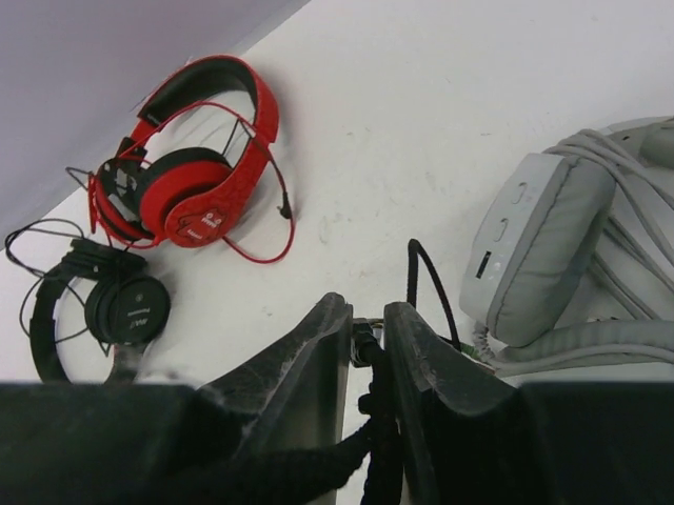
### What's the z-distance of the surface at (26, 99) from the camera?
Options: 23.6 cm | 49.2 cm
49.2 cm

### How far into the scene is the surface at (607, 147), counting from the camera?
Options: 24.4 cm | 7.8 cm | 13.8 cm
24.4 cm

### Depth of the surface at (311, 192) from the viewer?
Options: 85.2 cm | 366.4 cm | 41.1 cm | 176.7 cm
41.1 cm

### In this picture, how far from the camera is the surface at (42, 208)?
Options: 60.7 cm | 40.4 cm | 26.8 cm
60.7 cm

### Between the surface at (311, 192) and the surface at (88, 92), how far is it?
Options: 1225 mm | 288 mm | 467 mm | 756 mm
288 mm

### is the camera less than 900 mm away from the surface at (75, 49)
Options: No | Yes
Yes

